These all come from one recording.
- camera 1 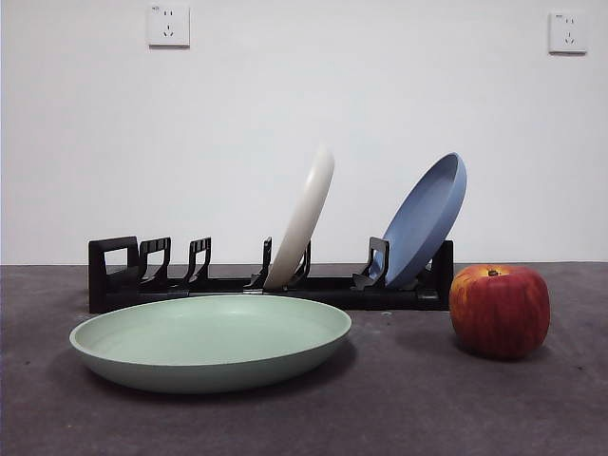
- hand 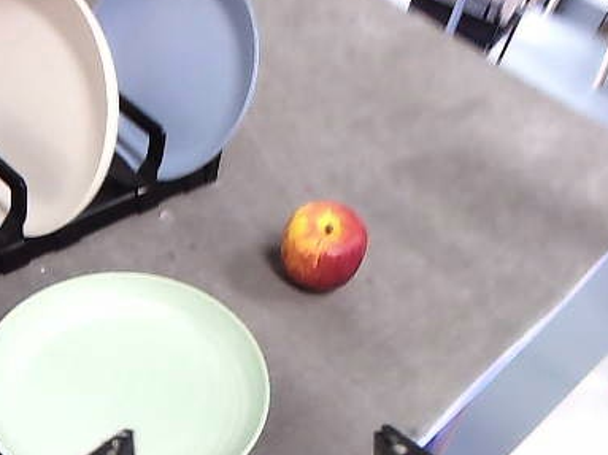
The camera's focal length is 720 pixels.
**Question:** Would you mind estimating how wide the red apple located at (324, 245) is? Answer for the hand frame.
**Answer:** 2.9 in

